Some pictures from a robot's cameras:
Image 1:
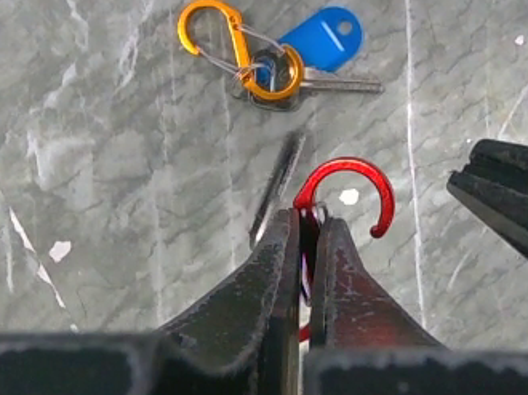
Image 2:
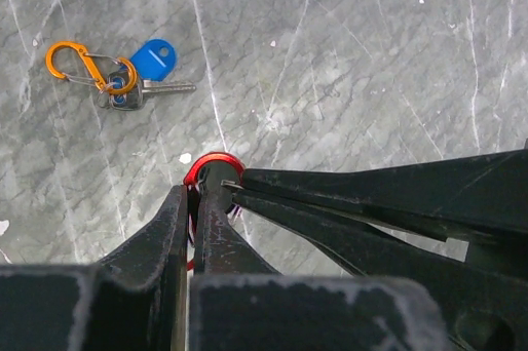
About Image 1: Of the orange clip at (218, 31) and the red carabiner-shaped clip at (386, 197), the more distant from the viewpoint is the orange clip.
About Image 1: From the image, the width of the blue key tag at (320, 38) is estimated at 2.7 cm.
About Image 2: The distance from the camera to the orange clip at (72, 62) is 23.3 cm.
